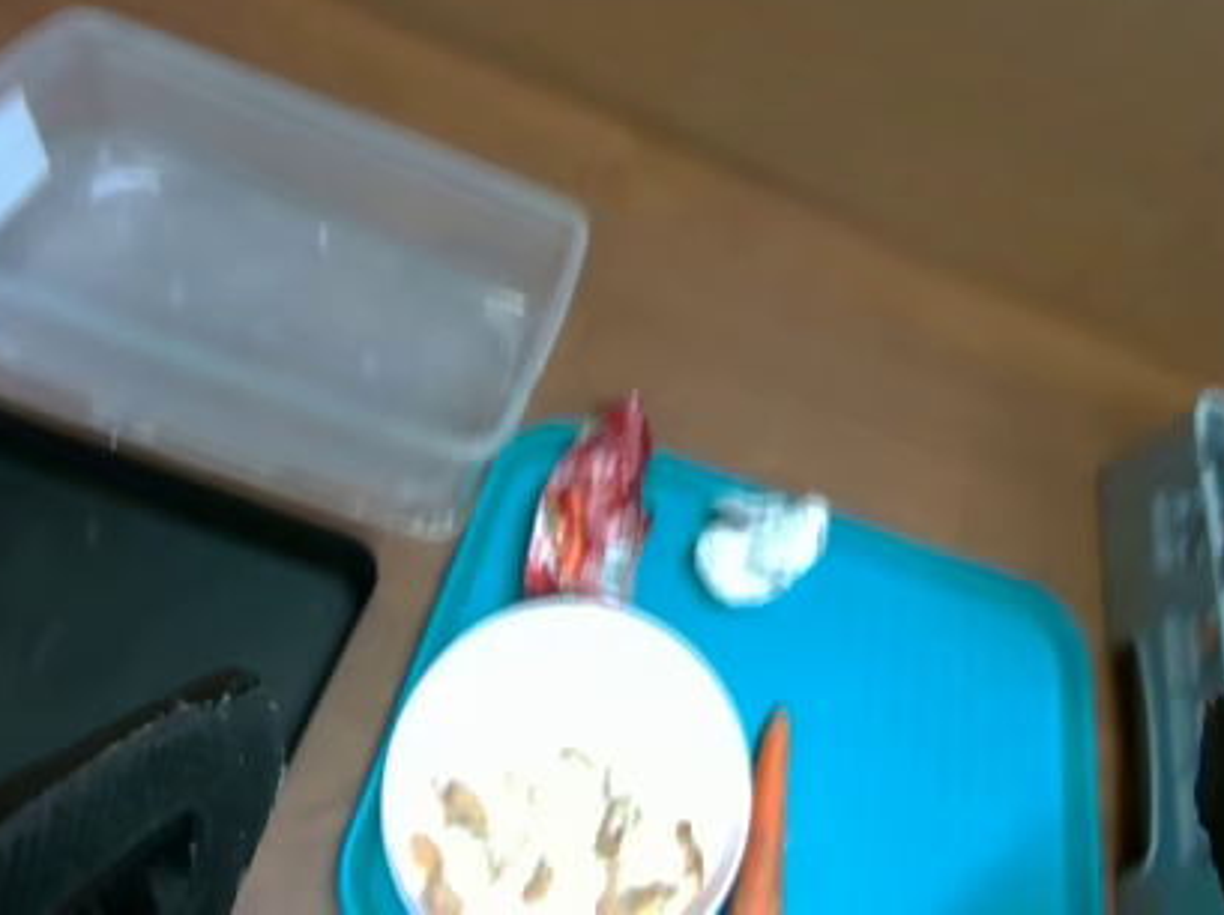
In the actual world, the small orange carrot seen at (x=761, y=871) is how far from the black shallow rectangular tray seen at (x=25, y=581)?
38.7 cm
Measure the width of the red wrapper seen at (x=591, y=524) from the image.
5.6 cm
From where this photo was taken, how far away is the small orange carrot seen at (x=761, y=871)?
49.0 cm
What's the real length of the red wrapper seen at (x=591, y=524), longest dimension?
11.3 cm
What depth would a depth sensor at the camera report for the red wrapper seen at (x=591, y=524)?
56.3 cm
